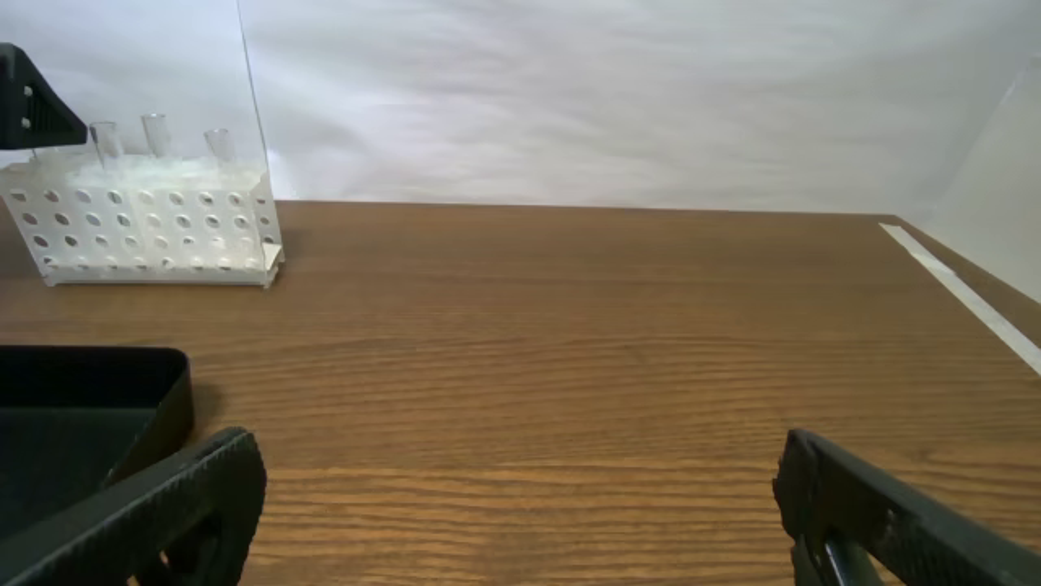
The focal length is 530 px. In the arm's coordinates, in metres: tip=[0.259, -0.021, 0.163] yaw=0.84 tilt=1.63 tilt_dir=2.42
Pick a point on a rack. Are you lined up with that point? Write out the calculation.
Rack: at (155, 228)
Where the gripper would land if lowered vertically: below the image
Gap right in the image ~ -0.306 m
Gap up in the image ~ 0.301 m
Image right, in the arm's axes = (cos(yaw), sin(yaw)) = (cos(0.84), sin(0.84)) = (0.667, 0.745)
Image up, in the arm's axes = (-sin(yaw), cos(yaw)) = (-0.745, 0.667)
Move = gap right * image right + gap up * image up = -0.306 * (0.667, 0.745) + 0.301 * (-0.745, 0.667) = (-0.428, -0.027) m
Target = tip + move = (0.259, -0.021) + (-0.428, -0.027) = (-0.169, -0.048) m
Length of the move = sqrt((-0.428)**2 + (-0.027)**2) = 0.429 m
Lined up (within 0.02 m)? 0.429 >= 0.02, so no
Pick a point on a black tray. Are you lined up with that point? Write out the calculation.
Black tray: at (74, 409)
Where the gripper would land if lowered vertically: below the image
Gap right in the image ~ -0.271 m
Gap up in the image ~ 0.152 m
Image right, in the arm's axes = (cos(yaw), sin(yaw)) = (cos(0.84), sin(0.84)) = (0.667, 0.745)
Image up, in the arm's axes = (-sin(yaw), cos(yaw)) = (-0.745, 0.667)
Move = gap right * image right + gap up * image up = -0.271 * (0.667, 0.745) + 0.152 * (-0.745, 0.667) = (-0.294, -0.101) m
Target = tip + move = (0.259, -0.021) + (-0.294, -0.101) = (-0.035, -0.122) m
Length of the move = sqrt((-0.294)**2 + (-0.101)**2) = 0.311 m
Lined up (within 0.02 m)? 0.311 >= 0.02, so no
